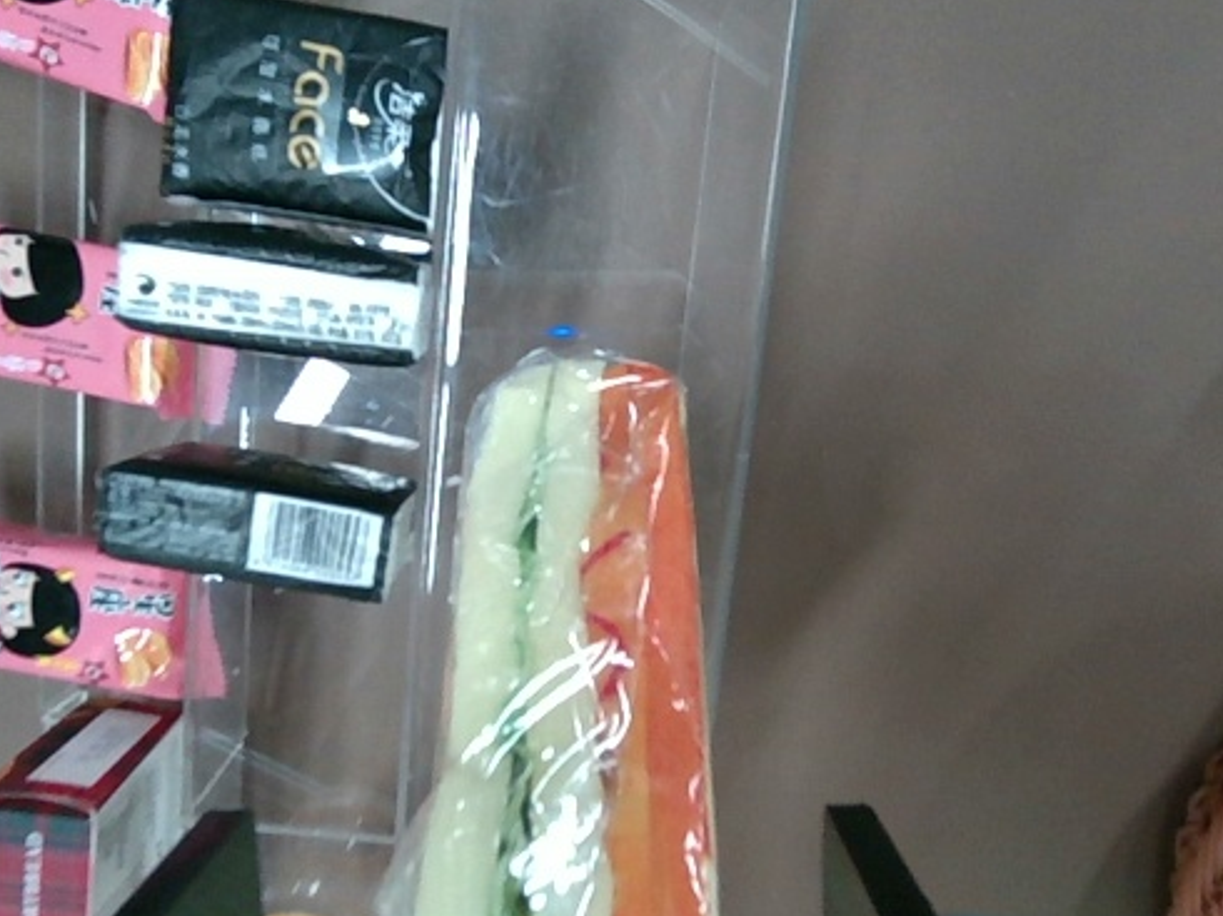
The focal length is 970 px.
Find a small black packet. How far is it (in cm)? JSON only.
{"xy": [303, 111], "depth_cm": 24.1}
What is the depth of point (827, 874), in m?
0.135
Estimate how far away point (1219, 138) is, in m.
0.358
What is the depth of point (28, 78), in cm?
35.4
